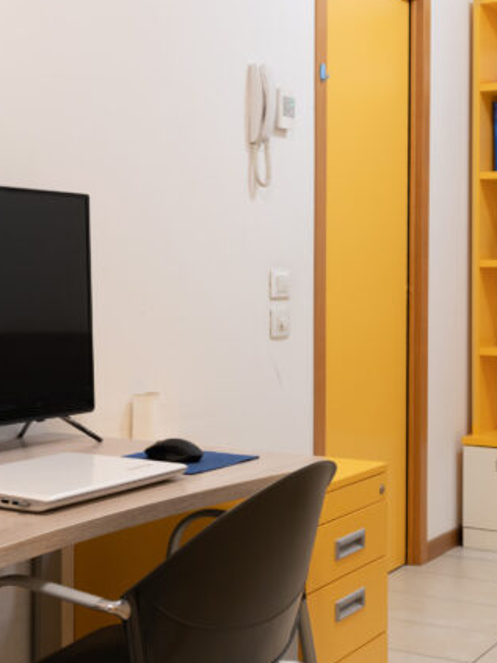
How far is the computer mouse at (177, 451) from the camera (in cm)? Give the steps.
Endpoints: (143, 449), (203, 456)
Physical size: about 11.1 cm
Size in the image = sqrt((203 - 143)^2 + (456 - 449)^2) = 60 px
Focal length: about 1200 px
Distance = focal length * physical size / size in the image = 1200 * 11.1 / 60 = 222.0 cm
